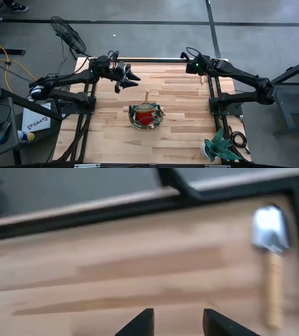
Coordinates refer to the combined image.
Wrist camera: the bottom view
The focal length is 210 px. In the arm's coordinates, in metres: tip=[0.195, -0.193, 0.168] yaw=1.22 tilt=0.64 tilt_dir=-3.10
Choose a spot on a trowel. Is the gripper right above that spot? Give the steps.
Trowel: pixel (275, 287)
Where the gripper would land: (207, 323)
Gap right in the picture ≈ 0.086 m
Gap up in the picture ≈ 0.043 m
Picture right, in the arm's axes = (cos(yaw), sin(yaw)) = (cos(1.22), sin(1.22)) = (0.344, 0.939)
Picture up, in the arm's axes = (-sin(yaw), cos(yaw)) = (-0.939, 0.344)
Move = gap right × picture right + gap up × picture up = 0.086 × (0.344, 0.939) + 0.043 × (-0.939, 0.344) = (-0.011, 0.096) m
Goal = tip + move = (0.195, -0.193) + (-0.011, 0.096) = (0.184, -0.097) m
Length of the move = √((-0.011)² + 0.096²) = 0.097 m
Lined up (within 0.02 m)? 0.097 ≥ 0.02, so no
